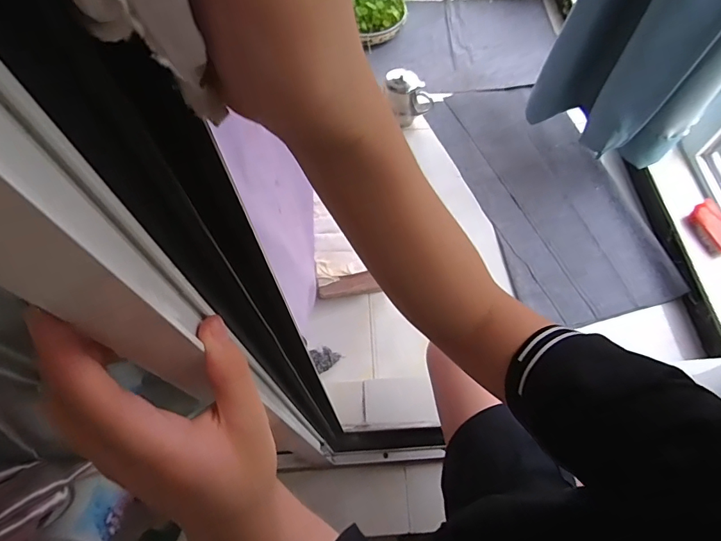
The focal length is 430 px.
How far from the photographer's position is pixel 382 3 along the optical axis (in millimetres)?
1336

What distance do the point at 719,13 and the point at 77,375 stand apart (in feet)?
3.011

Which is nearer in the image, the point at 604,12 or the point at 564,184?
the point at 604,12

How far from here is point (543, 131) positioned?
1.219 meters

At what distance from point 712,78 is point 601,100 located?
0.201 metres

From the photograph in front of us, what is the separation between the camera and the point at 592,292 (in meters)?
0.999

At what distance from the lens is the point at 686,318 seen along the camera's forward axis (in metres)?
0.935

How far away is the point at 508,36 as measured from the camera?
1.346 m

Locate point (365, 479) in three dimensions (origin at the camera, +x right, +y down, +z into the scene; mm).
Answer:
(11, 389, 807)

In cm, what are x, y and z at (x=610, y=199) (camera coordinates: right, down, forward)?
(64.9, -18.3, 109.6)

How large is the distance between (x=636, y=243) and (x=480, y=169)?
436mm

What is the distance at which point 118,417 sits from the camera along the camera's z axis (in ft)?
0.533

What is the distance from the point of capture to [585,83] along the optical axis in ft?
3.031

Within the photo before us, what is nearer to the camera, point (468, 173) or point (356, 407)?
point (356, 407)

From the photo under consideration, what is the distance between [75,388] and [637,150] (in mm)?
1136

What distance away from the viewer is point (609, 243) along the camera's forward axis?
3.380ft

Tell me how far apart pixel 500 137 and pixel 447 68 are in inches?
11.88

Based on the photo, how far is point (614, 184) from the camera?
3.643 ft

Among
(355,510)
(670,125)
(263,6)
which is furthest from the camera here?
(670,125)

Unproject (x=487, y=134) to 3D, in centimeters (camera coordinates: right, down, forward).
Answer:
(36.4, -38.6, 122.3)

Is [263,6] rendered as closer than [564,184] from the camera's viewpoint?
Yes

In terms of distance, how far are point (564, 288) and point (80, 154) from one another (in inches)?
41.75

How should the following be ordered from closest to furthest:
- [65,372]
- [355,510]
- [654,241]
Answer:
[65,372]
[355,510]
[654,241]
